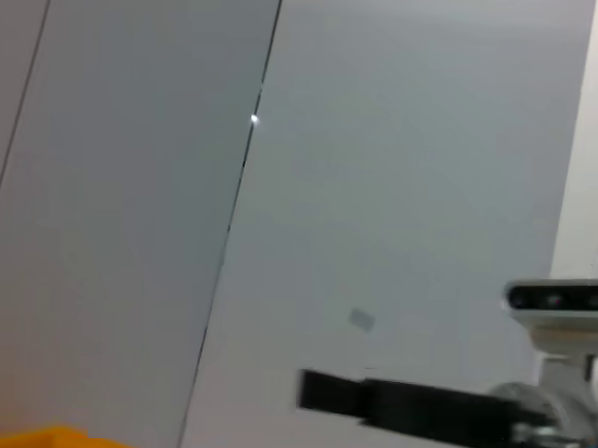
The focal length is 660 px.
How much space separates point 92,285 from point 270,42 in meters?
0.437

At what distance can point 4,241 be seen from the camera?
50.4 cm

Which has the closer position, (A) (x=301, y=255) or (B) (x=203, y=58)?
(B) (x=203, y=58)

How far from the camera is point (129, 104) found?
619mm

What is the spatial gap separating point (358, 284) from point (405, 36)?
32.5 cm

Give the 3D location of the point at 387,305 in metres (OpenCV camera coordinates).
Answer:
(0.107, 0.100, 0.807)

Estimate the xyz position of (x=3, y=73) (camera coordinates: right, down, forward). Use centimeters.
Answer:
(-21.3, -11.0, 47.7)

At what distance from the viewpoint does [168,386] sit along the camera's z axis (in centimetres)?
79.0

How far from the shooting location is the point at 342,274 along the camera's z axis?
2.710 ft

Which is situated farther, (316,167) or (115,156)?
(316,167)

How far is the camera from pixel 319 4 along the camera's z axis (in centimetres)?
88.5

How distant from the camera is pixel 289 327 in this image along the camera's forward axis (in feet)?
2.729

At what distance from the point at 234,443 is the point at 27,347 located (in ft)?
1.173

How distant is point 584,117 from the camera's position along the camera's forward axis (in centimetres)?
264.2

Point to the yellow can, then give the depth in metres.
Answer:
(36,446), 0.540 metres

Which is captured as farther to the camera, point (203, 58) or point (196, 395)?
point (196, 395)

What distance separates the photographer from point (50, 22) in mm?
509

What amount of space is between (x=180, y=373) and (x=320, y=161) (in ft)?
1.048
